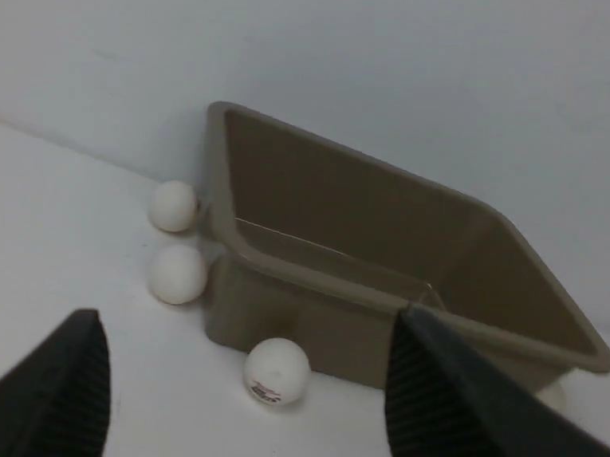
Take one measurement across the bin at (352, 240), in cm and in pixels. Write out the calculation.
Physical size ≈ 29.8 cm
Edges: (205, 215), (607, 372)
Size in the image = √((607 − 205)² + (372 − 215)²) = 432 px
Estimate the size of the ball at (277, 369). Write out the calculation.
Physical size ≈ 3.9 cm
Edges: (277, 338), (277, 405)
Size in the image = 405 − 338 = 67 px
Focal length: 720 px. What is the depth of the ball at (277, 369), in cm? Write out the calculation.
Depth = focal length × physical size / size in the image = 720 × 3.9 / 67 = 41.9 cm
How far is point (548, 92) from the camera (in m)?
0.62
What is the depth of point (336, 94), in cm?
60.4
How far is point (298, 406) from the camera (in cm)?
47.1
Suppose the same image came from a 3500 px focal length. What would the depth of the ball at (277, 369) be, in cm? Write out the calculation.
Depth = focal length × physical size / size in the image = 3500 × 3.9 / 67 = 203.7 cm
